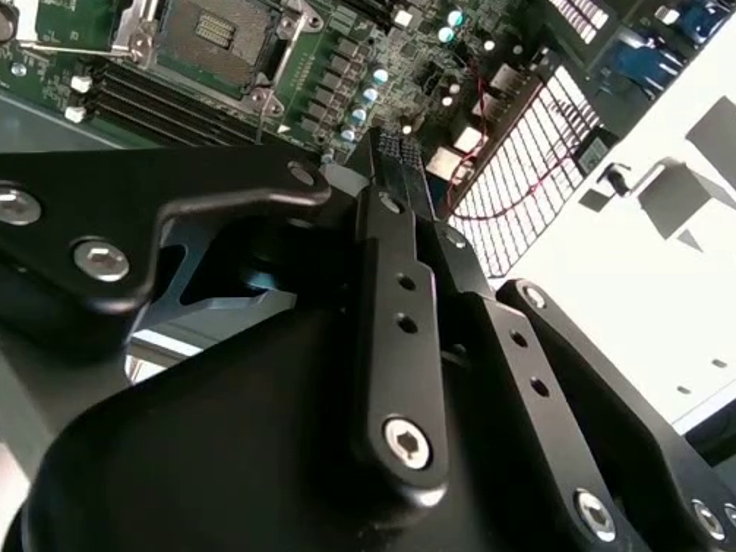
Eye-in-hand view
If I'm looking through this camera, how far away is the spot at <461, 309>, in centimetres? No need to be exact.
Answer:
~11 cm
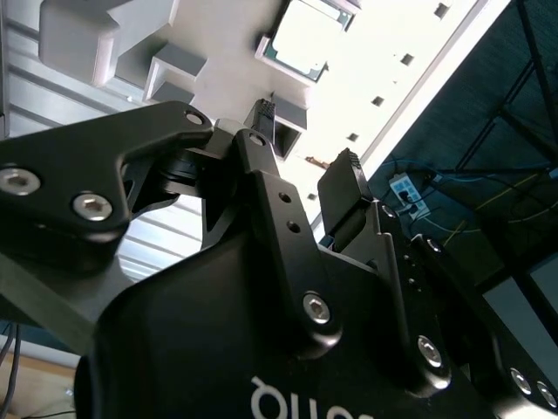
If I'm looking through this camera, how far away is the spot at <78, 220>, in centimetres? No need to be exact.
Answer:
~6 cm
